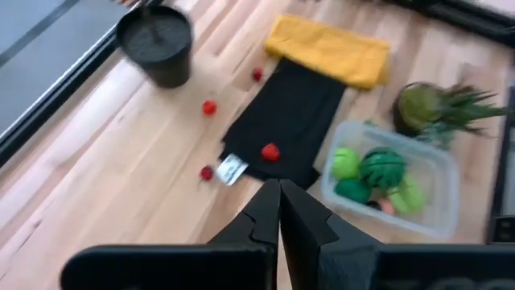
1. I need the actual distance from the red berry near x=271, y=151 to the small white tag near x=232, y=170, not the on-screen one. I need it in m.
0.071 m.
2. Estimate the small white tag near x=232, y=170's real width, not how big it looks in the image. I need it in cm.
4.5 cm.
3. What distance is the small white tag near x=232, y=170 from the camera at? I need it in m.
0.424 m.
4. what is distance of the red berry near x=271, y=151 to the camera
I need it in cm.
42.1 cm.
